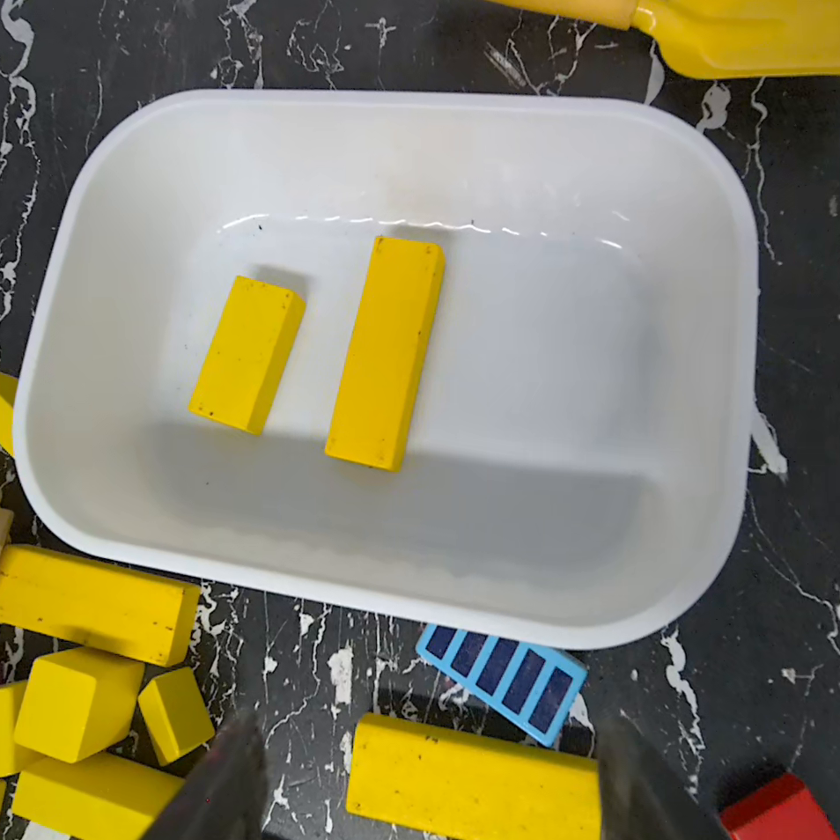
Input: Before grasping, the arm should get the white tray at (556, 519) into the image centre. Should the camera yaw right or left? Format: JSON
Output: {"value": "right"}
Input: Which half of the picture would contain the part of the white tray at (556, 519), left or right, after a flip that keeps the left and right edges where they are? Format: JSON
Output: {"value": "right"}
